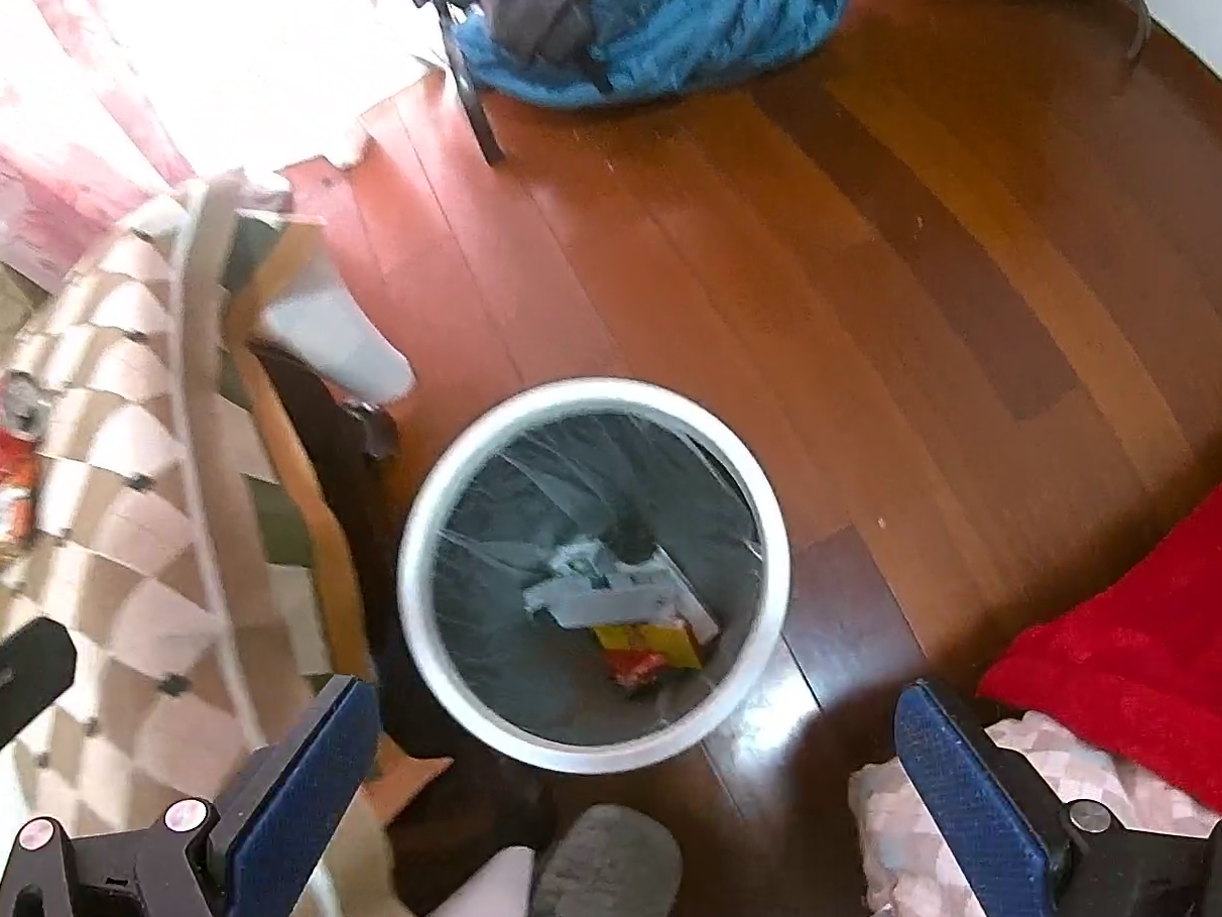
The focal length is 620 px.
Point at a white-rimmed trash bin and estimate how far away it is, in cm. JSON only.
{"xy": [430, 637], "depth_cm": 38.7}
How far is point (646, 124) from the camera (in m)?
0.806
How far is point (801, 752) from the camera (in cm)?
58.3
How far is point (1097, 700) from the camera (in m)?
0.297
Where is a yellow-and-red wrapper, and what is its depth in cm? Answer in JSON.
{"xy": [646, 647], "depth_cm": 56.7}
